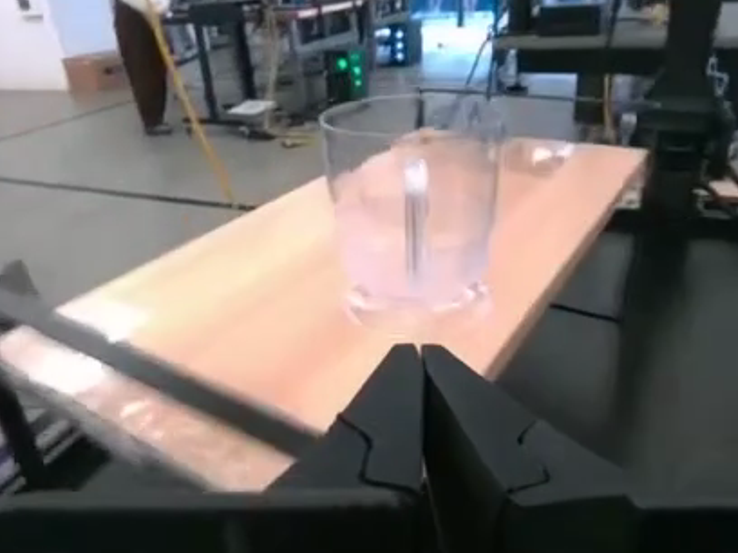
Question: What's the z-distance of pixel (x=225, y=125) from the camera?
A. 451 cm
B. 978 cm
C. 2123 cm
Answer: A

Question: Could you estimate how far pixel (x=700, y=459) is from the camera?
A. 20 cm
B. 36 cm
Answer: B

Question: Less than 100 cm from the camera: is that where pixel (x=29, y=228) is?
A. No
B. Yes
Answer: A

